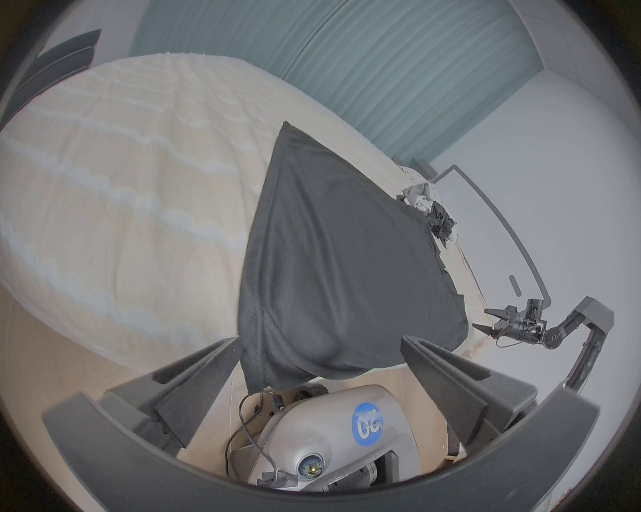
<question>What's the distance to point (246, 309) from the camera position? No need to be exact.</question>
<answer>11 cm</answer>
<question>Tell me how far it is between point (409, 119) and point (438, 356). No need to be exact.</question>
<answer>206 cm</answer>
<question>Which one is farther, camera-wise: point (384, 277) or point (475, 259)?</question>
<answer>Point (475, 259)</answer>
